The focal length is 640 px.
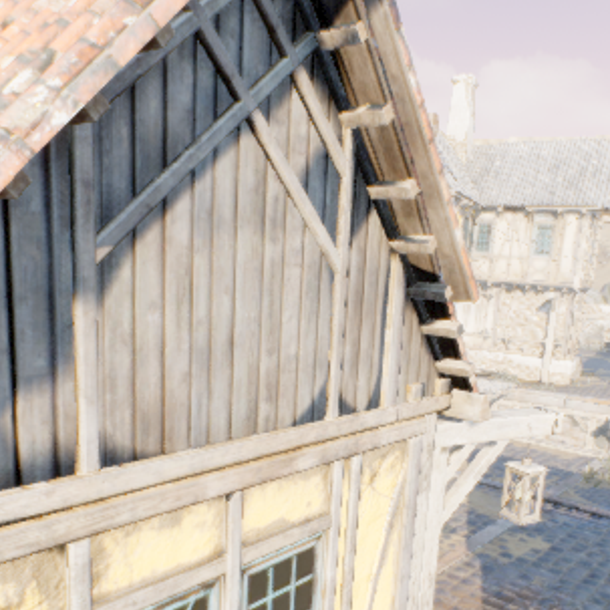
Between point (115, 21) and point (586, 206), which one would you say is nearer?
point (115, 21)

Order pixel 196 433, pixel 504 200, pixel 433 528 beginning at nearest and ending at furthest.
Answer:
pixel 196 433
pixel 433 528
pixel 504 200

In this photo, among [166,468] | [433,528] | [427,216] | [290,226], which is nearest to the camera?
[166,468]

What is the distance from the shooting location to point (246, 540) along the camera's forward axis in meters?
3.38

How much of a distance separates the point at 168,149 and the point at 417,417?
2615 millimetres

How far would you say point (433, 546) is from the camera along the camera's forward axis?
498cm

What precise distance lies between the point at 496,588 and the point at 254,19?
292 inches

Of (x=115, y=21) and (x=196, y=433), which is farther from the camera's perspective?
(x=196, y=433)

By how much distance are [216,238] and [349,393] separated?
4.60 ft

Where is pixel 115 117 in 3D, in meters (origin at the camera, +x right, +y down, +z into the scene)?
(-0.72, -0.69, 2.73)

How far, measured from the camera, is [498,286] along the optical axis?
2760cm

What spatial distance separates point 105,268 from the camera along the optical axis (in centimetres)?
272

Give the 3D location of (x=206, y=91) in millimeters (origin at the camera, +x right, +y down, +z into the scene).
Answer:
(-411, -892, 3052)

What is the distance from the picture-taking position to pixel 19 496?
242 centimetres

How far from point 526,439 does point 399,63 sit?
14.3 m

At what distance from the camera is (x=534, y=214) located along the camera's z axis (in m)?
26.3

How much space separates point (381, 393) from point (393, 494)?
803 millimetres

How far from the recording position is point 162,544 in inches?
116

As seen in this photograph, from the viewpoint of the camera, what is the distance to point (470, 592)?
25.5ft

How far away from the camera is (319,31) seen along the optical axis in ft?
11.5

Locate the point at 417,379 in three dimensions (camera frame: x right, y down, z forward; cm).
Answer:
(83, 56, 464)

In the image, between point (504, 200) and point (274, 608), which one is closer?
point (274, 608)

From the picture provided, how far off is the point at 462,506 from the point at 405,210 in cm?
845
